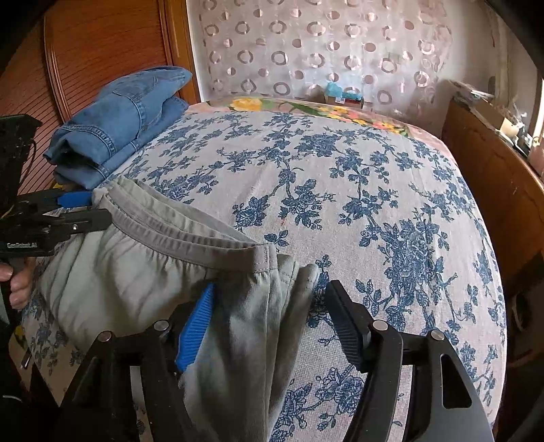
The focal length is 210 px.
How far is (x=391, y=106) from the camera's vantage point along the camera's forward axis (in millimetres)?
1347

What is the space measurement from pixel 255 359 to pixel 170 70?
476 mm

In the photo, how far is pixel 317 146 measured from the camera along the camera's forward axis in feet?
0.867

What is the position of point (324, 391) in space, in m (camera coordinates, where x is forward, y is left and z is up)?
(0.098, -0.033, -0.089)

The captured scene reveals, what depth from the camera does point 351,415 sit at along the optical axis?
0.086 m

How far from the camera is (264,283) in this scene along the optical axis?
11.8 cm

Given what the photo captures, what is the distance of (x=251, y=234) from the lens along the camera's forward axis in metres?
0.171

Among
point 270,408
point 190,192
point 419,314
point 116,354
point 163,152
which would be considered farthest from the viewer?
point 163,152

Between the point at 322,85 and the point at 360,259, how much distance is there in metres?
1.889

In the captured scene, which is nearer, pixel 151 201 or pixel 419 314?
pixel 419 314

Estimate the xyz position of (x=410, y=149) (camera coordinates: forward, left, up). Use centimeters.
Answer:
(27.3, -23.5, 14.4)

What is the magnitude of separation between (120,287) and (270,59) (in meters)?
2.001

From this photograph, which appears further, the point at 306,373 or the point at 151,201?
the point at 151,201

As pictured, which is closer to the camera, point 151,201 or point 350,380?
point 350,380

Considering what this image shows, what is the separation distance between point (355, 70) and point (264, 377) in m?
1.983

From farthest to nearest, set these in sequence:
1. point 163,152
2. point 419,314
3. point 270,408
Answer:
point 163,152, point 419,314, point 270,408

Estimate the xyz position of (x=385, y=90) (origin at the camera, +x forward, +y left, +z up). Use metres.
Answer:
(1.273, -0.979, 1.214)

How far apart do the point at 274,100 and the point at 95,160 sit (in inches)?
44.33

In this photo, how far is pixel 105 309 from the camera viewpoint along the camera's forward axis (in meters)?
0.119

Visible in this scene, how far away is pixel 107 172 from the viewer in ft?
0.810

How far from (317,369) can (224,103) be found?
1256 millimetres

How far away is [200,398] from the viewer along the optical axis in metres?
0.091

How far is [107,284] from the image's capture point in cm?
12.9
